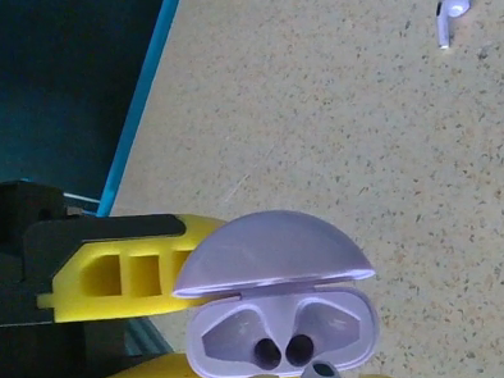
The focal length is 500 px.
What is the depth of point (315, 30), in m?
0.384
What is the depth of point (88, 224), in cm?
12.6
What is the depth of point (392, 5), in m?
0.326
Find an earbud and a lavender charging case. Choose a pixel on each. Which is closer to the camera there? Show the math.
Earbud: at (456, 1), depth: about 27.4 cm
Lavender charging case: at (271, 264), depth: about 11.0 cm
Comparison: 11.0 < 27.4
Closer: lavender charging case
